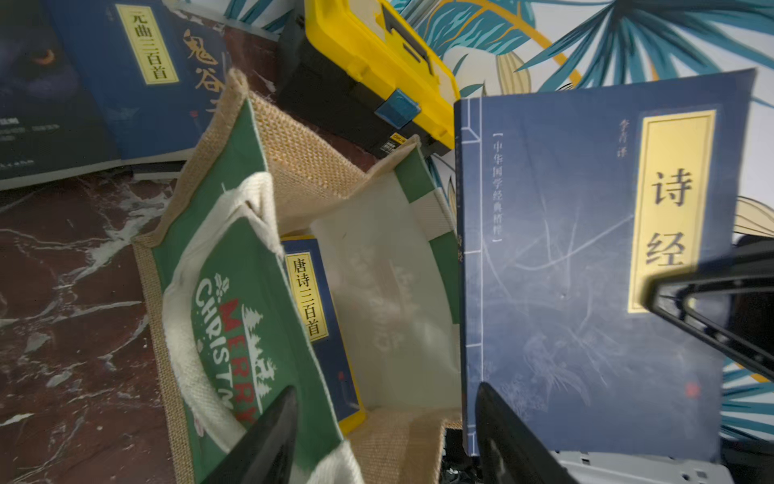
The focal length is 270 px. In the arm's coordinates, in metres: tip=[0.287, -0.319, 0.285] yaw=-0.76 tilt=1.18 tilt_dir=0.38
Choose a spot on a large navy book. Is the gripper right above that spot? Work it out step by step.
Large navy book: pixel (598, 177)
Where the gripper would land: (320, 397)
Error right in the image ≈ 0.066 m
Error up in the image ≈ 0.087 m
Image right, in the arm's axes = (cos(yaw), sin(yaw)) = (cos(-0.76), sin(-0.76)) = (0.725, -0.689)
Image up, in the arm's axes = (-sin(yaw), cos(yaw)) = (0.689, 0.725)
Move = error right * image right + error up * image up = 0.066 * (0.725, -0.689) + 0.087 * (0.689, 0.725) = (0.108, 0.018) m
New position = tip + move = (0.287, -0.319) + (0.108, 0.018) = (0.395, -0.301) m
Distance to move = sqrt(0.108^2 + 0.018^2) = 0.109 m
Lined up (within 0.02 m)? 0.109 >= 0.02, so no
